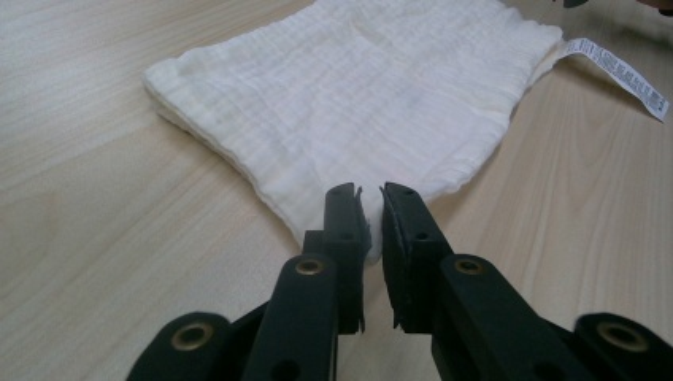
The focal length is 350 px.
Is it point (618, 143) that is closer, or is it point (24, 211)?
point (24, 211)

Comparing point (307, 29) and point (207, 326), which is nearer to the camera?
point (207, 326)

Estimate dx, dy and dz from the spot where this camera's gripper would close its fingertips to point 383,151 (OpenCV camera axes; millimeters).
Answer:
(13, -26, 50)

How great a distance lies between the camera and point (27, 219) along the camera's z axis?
0.398ft

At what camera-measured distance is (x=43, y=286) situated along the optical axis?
11.0 centimetres

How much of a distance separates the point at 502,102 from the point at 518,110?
0.084ft

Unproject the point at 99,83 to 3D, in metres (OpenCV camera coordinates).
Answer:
(-0.115, -0.052, 0.165)

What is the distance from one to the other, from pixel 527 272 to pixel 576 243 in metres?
0.036

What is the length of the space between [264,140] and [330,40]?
95 mm

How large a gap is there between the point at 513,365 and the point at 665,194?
222 mm

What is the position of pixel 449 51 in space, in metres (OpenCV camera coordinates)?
(0.075, -0.092, 0.226)

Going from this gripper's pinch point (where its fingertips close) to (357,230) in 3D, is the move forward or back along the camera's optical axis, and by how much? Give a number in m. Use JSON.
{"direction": "back", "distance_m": 0.032}

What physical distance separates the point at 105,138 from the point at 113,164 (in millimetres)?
15

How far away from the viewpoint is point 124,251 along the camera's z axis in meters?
0.122

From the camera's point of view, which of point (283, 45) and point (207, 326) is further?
point (283, 45)

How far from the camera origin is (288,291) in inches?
2.47

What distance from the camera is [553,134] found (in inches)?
8.28

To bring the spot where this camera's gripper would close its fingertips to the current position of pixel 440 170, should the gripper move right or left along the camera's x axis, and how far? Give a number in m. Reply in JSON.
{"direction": "right", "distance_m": 0.039}

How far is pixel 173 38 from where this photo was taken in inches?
7.70

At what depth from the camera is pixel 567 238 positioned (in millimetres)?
163

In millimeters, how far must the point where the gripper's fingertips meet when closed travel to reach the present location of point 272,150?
52

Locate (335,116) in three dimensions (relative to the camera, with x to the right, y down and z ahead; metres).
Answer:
(-0.001, -0.037, 0.171)

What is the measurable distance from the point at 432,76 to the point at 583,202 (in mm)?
107

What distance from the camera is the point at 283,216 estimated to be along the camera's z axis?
0.413 feet

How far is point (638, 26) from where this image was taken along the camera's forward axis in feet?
1.154

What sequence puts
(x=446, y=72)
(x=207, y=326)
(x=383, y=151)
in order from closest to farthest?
(x=207, y=326) → (x=383, y=151) → (x=446, y=72)

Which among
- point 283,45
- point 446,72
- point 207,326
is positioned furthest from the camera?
point 446,72
